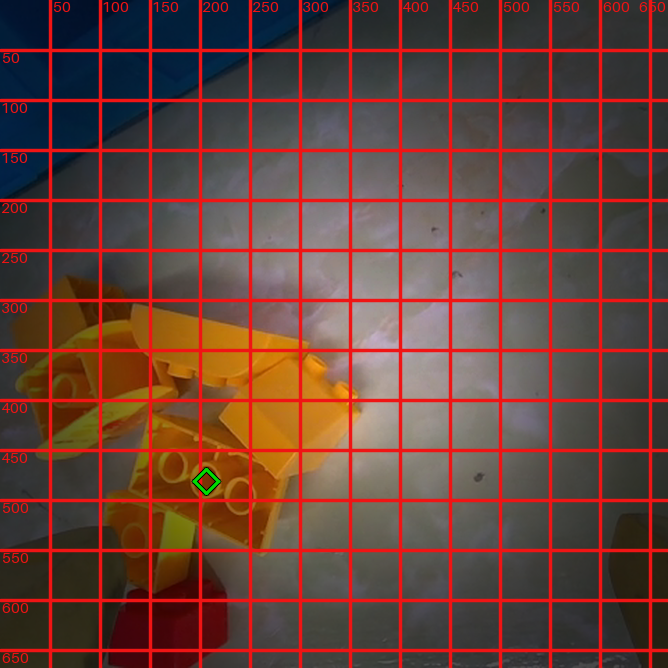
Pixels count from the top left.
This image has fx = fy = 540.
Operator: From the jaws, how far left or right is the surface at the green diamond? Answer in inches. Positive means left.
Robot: 2.3
